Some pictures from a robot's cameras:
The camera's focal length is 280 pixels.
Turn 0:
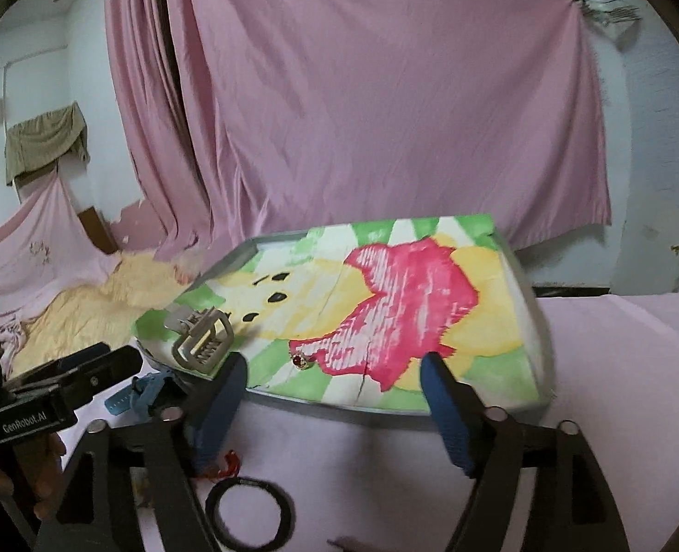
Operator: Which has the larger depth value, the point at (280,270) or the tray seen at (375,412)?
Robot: The point at (280,270).
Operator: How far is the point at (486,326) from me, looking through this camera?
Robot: 21.2 cm.
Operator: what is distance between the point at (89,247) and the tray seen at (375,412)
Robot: 253.3 cm.
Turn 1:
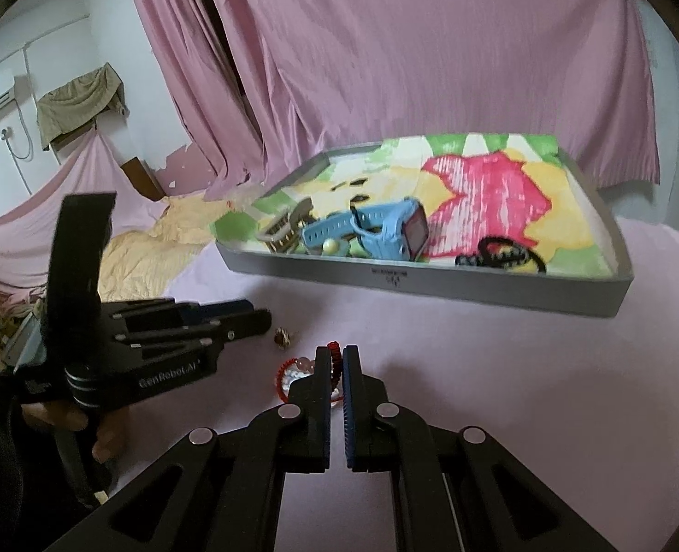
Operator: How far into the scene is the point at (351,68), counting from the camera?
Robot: 76.4 cm.
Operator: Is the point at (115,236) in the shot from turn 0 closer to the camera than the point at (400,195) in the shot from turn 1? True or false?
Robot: False.
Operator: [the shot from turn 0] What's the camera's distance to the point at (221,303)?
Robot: 32.2 cm.
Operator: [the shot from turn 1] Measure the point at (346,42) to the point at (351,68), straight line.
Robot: 10.4 cm.
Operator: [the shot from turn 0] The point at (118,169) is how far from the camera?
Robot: 146.1 cm.
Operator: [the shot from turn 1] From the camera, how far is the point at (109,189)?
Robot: 162.9 cm.
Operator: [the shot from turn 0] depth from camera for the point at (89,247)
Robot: 161.0 cm.
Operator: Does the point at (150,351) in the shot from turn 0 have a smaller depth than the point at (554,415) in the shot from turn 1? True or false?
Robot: False.
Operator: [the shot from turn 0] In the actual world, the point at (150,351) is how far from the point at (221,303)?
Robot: 11.1 cm.
